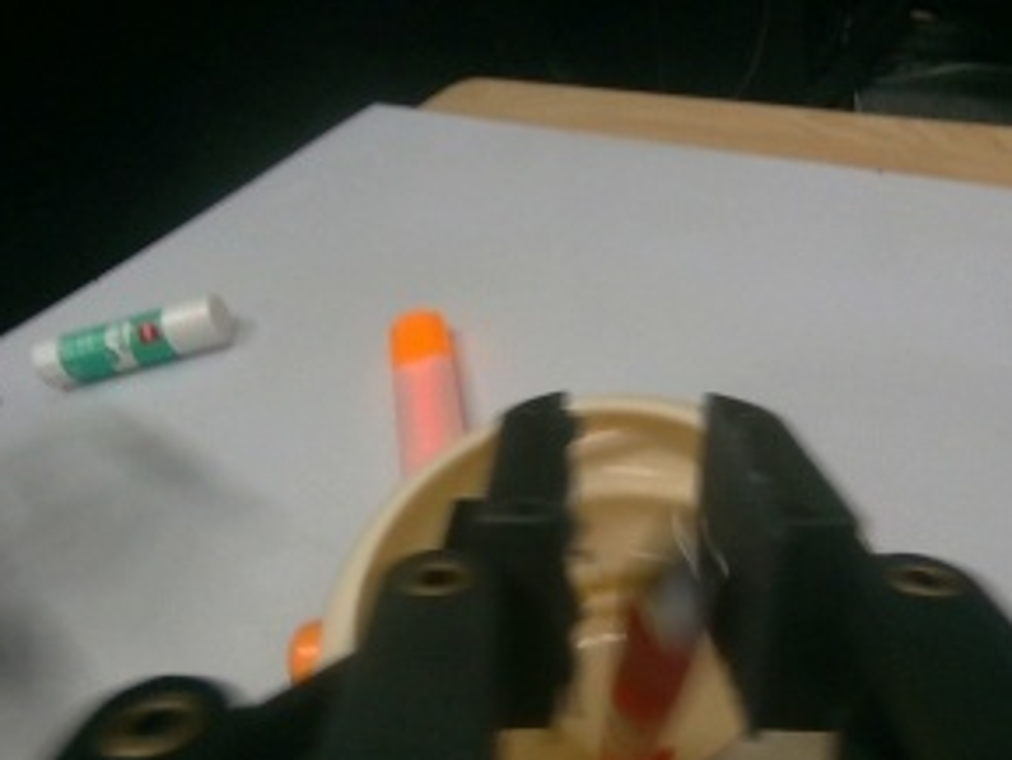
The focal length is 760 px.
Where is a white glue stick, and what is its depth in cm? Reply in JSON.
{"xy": [155, 337], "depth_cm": 38.2}
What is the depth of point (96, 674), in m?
0.260
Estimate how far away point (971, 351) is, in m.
0.279
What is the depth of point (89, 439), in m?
0.360
